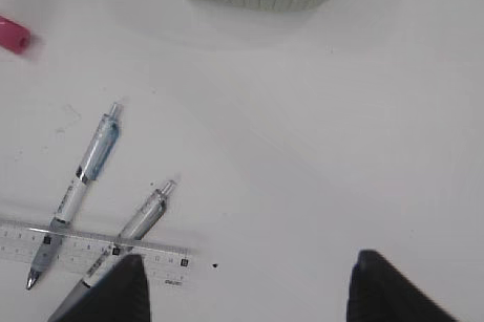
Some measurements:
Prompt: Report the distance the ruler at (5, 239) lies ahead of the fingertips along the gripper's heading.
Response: about 22.3 cm

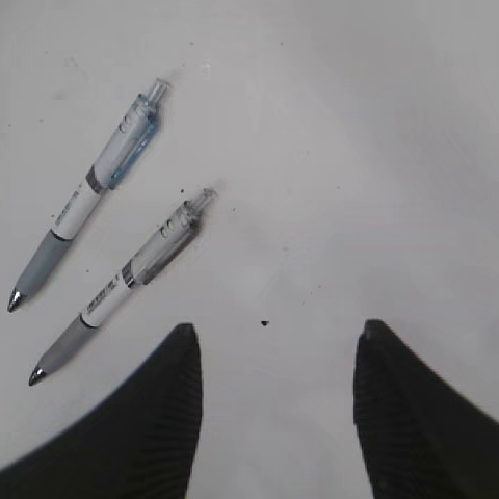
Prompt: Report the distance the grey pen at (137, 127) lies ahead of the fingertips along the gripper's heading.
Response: about 15.0 cm

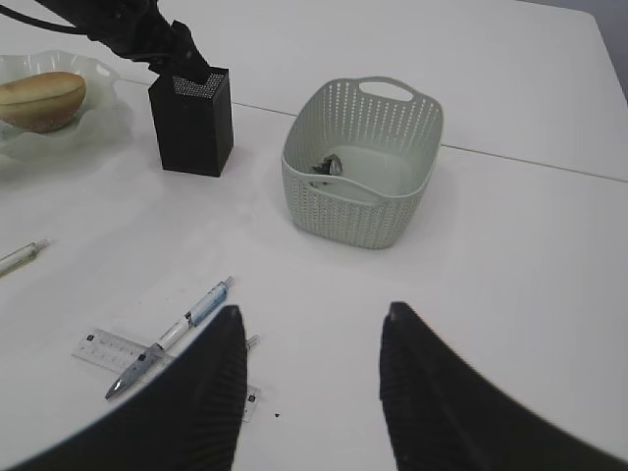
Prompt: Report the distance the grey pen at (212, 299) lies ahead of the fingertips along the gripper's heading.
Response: about 28.5 cm

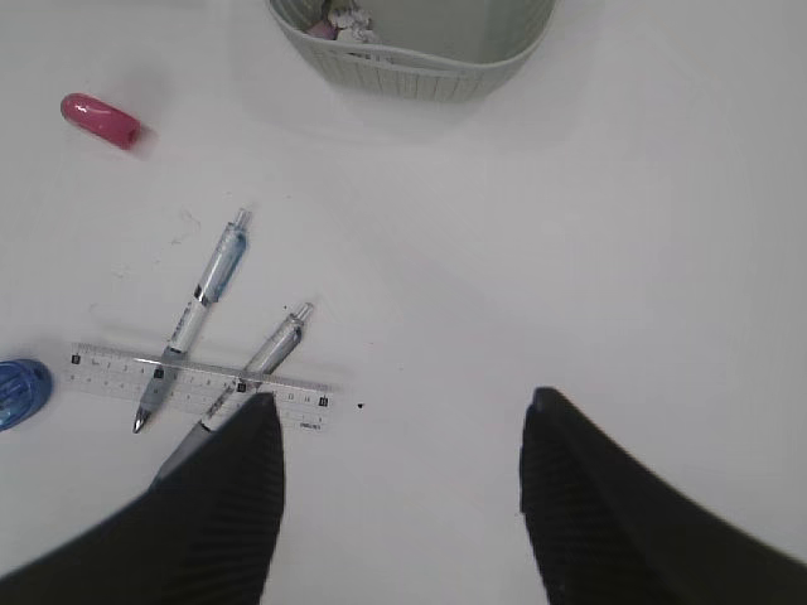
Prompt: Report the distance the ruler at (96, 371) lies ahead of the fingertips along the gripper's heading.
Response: about 22.4 cm

